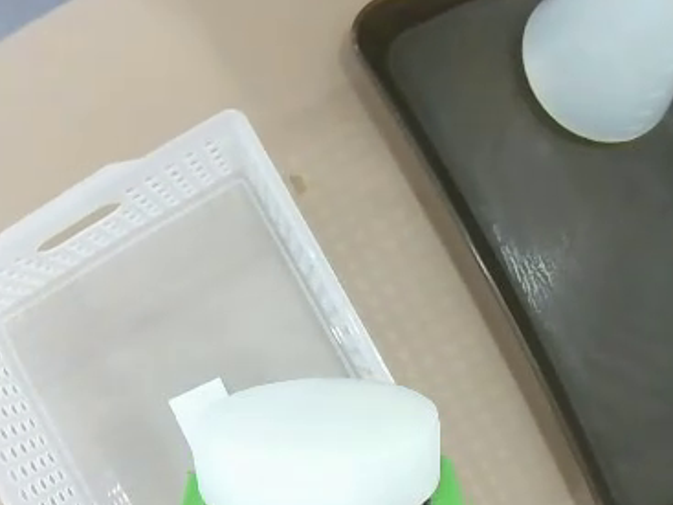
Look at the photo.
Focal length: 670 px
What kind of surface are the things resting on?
They are resting on a plain beige or tan surface.
Roughly how far is the basket at [57, 333] from the spot at [299, 237] in the actual scene in centimeters? Say it as you would aloud.
seventeen centimetres
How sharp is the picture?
Somewhat soft and blurry
What depth would a depth sensor at the camera report for the basket at [57, 333] in centimeters? Say it as you would aloud.
thirty-eight centimetres
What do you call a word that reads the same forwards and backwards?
A palindrome
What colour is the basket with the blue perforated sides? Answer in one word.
White
